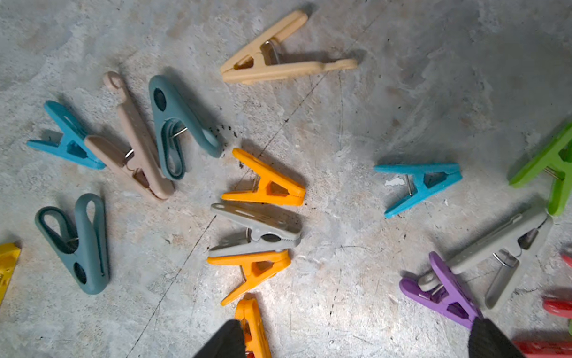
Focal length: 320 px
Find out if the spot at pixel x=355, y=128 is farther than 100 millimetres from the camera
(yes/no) Yes.
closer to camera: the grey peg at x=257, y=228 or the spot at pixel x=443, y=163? spot at pixel x=443, y=163
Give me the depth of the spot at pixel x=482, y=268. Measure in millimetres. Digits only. 171
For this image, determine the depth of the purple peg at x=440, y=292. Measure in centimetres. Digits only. 17.3
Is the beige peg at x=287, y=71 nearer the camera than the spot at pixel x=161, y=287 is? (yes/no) Yes.
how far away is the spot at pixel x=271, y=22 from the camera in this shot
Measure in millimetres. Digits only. 189
